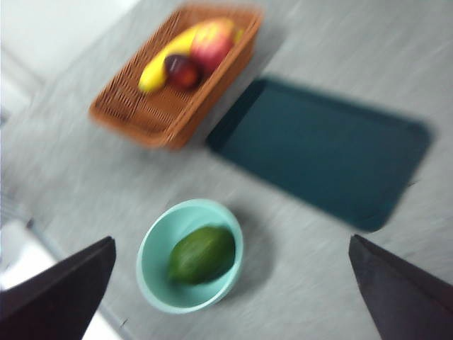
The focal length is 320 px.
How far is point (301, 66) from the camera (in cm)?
51.8
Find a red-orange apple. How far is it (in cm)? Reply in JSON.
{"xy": [211, 43], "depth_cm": 50.4}
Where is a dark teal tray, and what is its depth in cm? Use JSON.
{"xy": [322, 150], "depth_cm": 42.1}
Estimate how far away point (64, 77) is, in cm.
72.7
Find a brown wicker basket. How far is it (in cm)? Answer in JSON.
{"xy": [178, 76], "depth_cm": 51.8}
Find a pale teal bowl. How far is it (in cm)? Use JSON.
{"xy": [158, 256], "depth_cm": 37.4}
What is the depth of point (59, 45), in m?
0.859
